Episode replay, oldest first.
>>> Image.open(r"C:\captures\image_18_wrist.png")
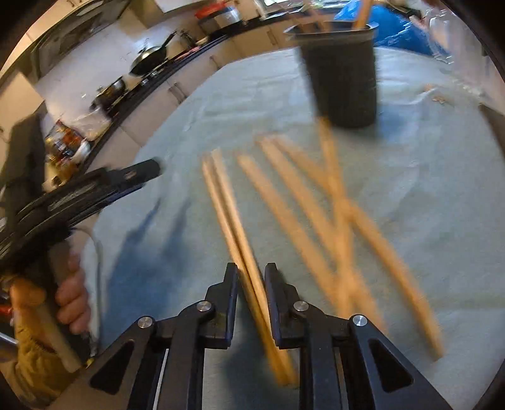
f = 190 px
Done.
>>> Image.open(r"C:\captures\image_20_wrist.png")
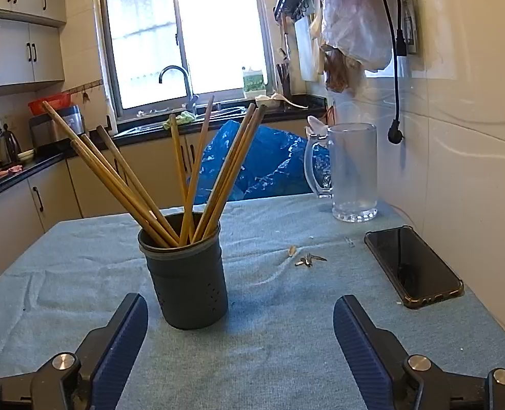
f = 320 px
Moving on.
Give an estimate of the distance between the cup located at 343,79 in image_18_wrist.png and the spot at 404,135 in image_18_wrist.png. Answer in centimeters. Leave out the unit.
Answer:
7.6
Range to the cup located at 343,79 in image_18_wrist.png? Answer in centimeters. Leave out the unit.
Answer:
10.8
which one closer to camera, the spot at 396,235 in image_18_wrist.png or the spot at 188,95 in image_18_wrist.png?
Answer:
spot at 396,235 in image_18_wrist.png
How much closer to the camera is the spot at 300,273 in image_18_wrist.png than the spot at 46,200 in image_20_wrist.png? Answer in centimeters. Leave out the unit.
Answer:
122.0
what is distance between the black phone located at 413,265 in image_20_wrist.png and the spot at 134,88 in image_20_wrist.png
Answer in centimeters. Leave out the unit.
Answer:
219.9
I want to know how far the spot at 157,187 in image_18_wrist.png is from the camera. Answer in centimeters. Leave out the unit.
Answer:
23.6
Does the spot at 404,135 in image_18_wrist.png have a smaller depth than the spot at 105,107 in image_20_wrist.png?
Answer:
yes
